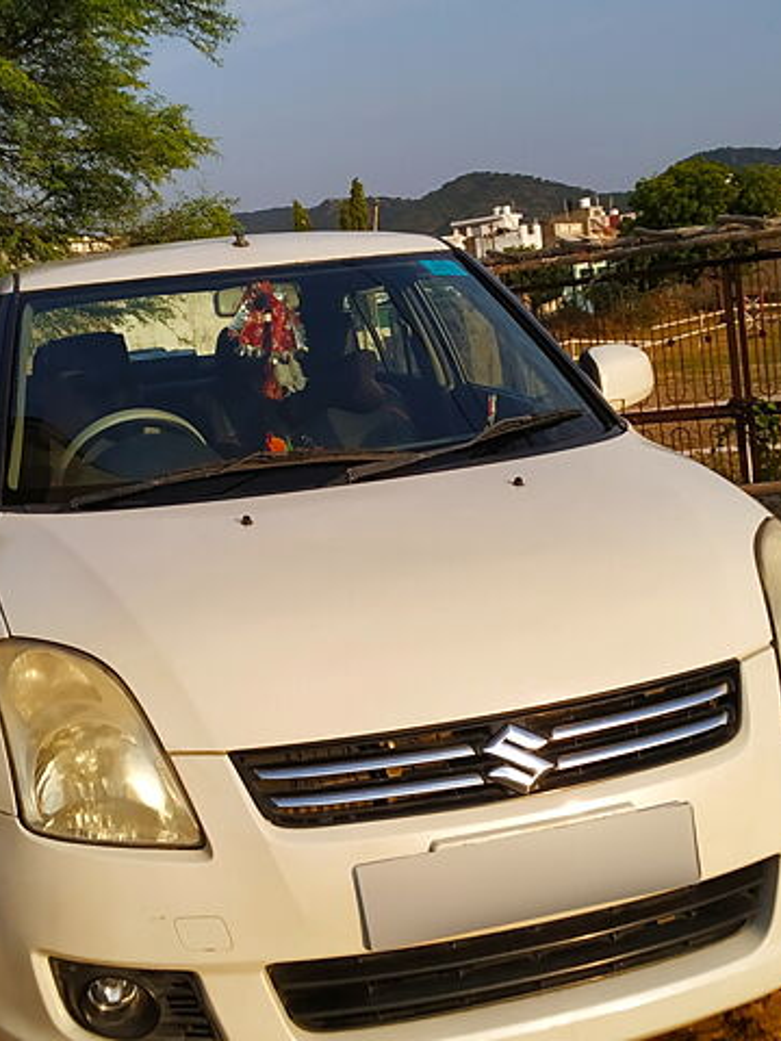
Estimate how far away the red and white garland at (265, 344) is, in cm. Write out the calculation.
Opposite edges: (253, 282), (284, 398)
Real size ≈ 31.9 cm
Size in the image = √((284 − 253)² + (398 − 282)²) = 120 px
Focal length ≈ 1290 px
Distance from the camera = focal length × real size / size in the image = 1290 × 31.9 / 120 = 342.9 cm
